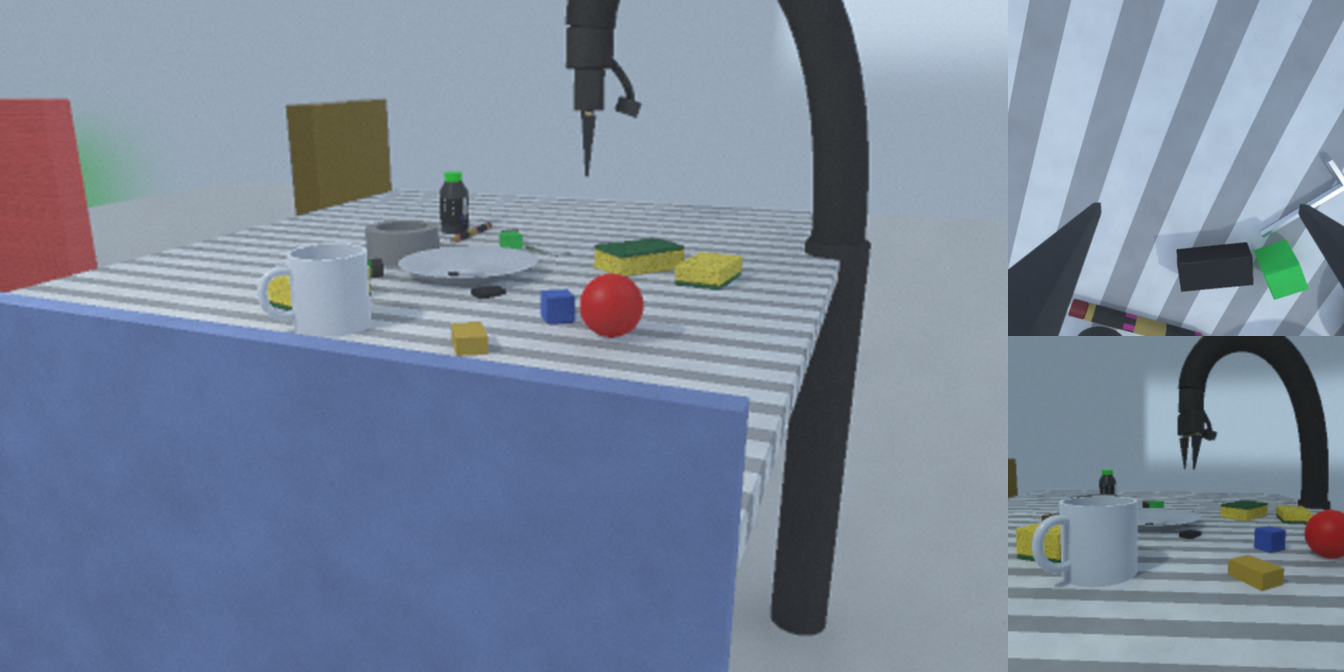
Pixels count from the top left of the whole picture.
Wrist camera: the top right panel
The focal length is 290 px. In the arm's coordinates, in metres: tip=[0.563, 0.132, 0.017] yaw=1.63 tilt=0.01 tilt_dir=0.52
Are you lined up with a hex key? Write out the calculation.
Hex key: at (1315, 200)
Going straight down, the gripper lands at: (1185, 123)
Gap right in the picture ~ 0.099 m
Gap up in the picture ~ -0.060 m
Picture right, in the arm's axes = (cos(yaw), sin(yaw)) = (cos(1.63), sin(1.63)) = (-0.059, 0.998)
Picture up, in the arm's axes = (-sin(yaw), cos(yaw)) = (-0.998, -0.059)
Move = gap right * picture right + gap up * picture up = 0.099 * (-0.059, 0.998) + (-0.060) * (-0.998, -0.059) = (0.054, 0.102) m
Target = tip + move = (0.563, 0.132) + (0.054, 0.102) = (0.617, 0.234) m
Distance to move = sqrt(0.054**2 + 0.102**2) = 0.115 m
Lined up (within 0.02 m)? 0.115 >= 0.02, so no
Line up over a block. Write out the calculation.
Block: at (1215, 266)
Going straight down, the gripper lands at: (1185, 123)
Gap right in the picture ~ 0.024 m
Gap up in the picture ~ -0.111 m
Picture right, in the arm's axes = (cos(yaw), sin(yaw)) = (cos(1.63), sin(1.63)) = (-0.059, 0.998)
Picture up, in the arm's axes = (-sin(yaw), cos(yaw)) = (-0.998, -0.059)
Move = gap right * picture right + gap up * picture up = 0.024 * (-0.059, 0.998) + (-0.111) * (-0.998, -0.059) = (0.109, 0.031) m
Target = tip + move = (0.563, 0.132) + (0.109, 0.031) = (0.672, 0.163) m
Distance to move = sqrt(0.109**2 + 0.031**2) = 0.113 m
Already lined up (within 0.02 m)? 0.113 >= 0.02, so no
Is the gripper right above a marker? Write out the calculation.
Marker: at (1126, 321)
Going straight down, the gripper lands at: (1185, 123)
Gap right in the picture ~ -0.048 m
Gap up in the picture ~ -0.177 m
Picture right, in the arm's axes = (cos(yaw), sin(yaw)) = (cos(1.63), sin(1.63)) = (-0.059, 0.998)
Picture up, in the arm's axes = (-sin(yaw), cos(yaw)) = (-0.998, -0.059)
Move = gap right * picture right + gap up * picture up = -0.048 * (-0.059, 0.998) + (-0.177) * (-0.998, -0.059) = (0.179, -0.037) m
Target = tip + move = (0.563, 0.132) + (0.179, -0.037) = (0.742, 0.095) m
Distance to move = sqrt(0.179**2 + (-0.037)**2) = 0.183 m
Lined up (within 0.02 m)? 0.183 >= 0.02, so no
